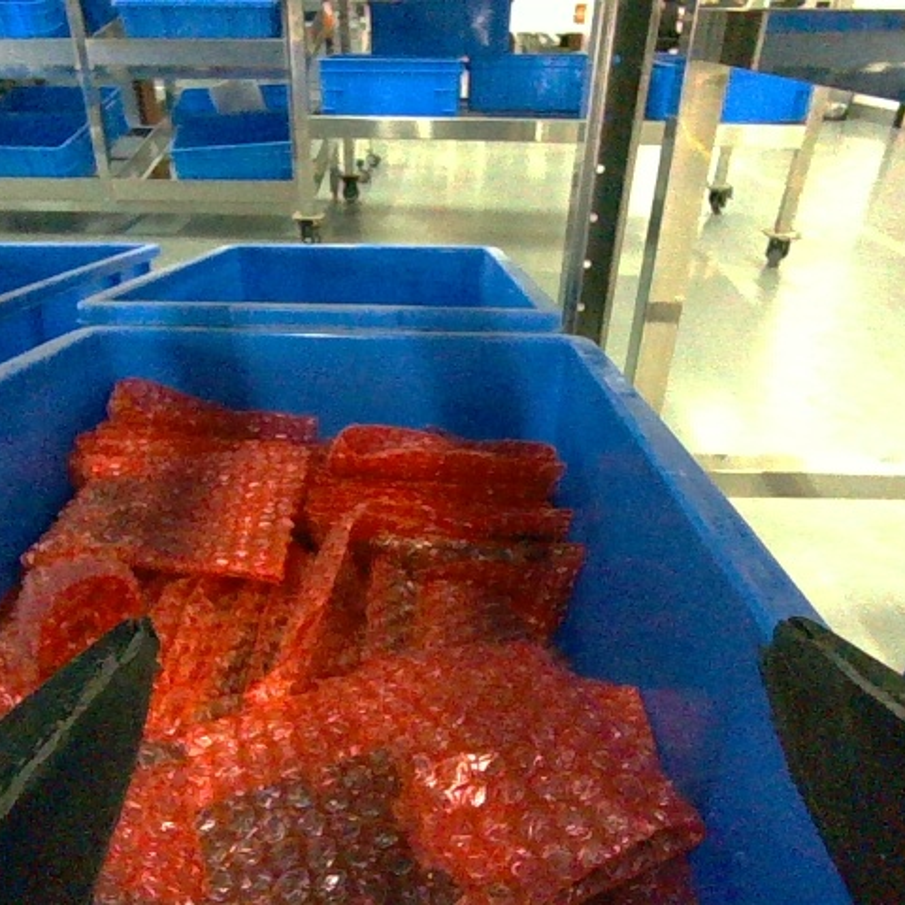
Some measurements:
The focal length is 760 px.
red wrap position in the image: (317, 625)
